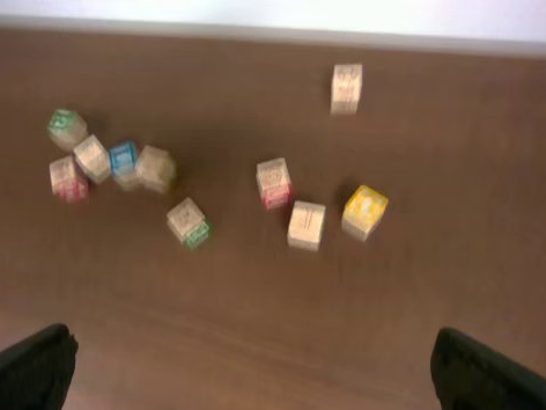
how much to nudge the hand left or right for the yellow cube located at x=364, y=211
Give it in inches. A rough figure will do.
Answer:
Approximately 4 inches to the right.
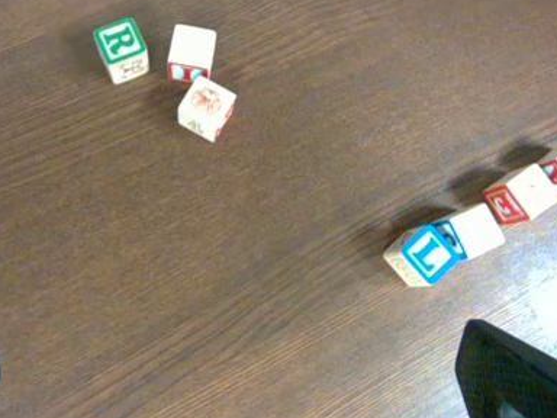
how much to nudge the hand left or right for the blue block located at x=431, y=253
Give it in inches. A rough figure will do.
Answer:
Approximately 5 inches to the right.
